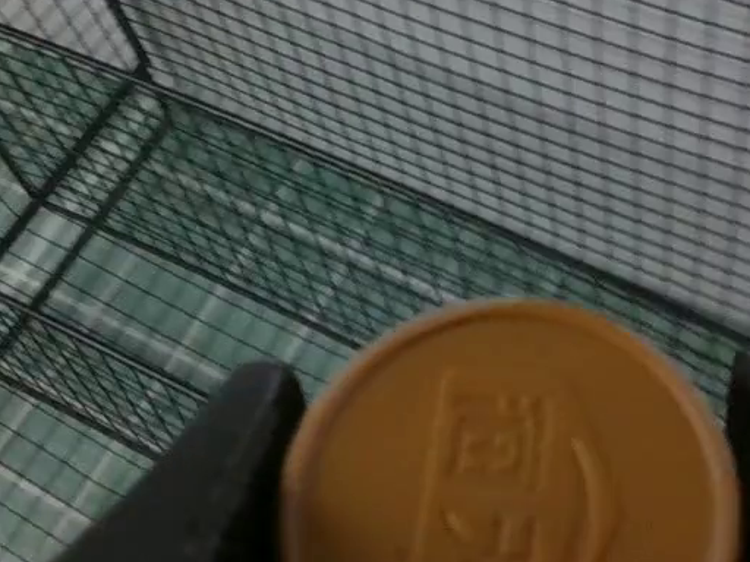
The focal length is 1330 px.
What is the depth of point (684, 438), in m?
0.090
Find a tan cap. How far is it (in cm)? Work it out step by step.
Location: (510, 469)
Edge pixels: (289, 457), (730, 457)
Size in the image = 730 - 289 = 441 px
True size ≈ 3.0 cm
Distance from the camera = focal length · true size / size in the image = 1330 · 3.0 / 441 = 9.0 cm
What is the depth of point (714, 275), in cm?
58.2
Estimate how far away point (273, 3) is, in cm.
57.4
